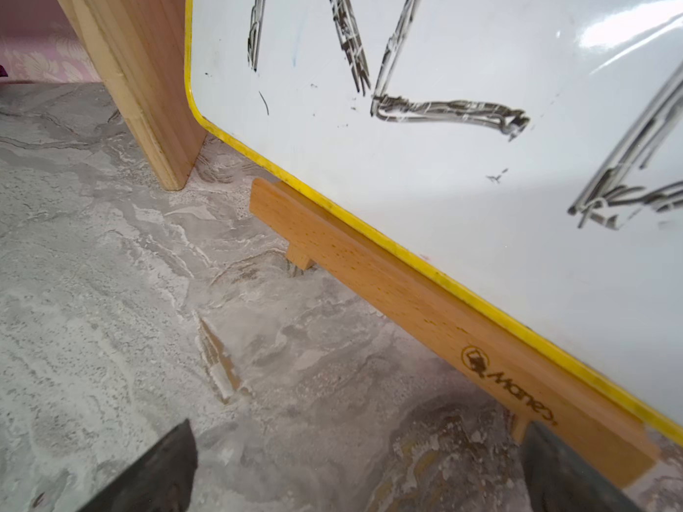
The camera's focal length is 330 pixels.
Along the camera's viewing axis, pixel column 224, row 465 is 15 cm out.
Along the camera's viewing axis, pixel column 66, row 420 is 17 cm out.
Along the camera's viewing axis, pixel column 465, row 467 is 15 cm out.
